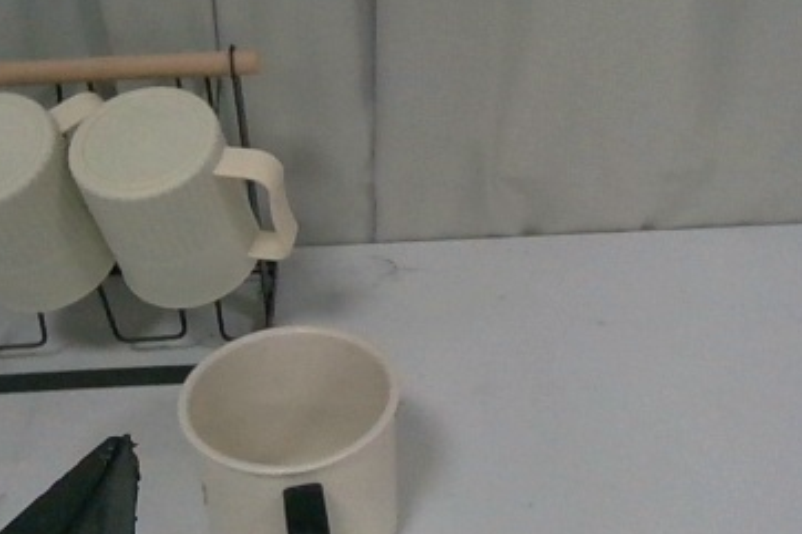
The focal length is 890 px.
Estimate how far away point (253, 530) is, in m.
0.362
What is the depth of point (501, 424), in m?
0.482
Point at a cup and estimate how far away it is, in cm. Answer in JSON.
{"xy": [289, 408], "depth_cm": 43.9}
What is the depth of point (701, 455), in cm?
45.7
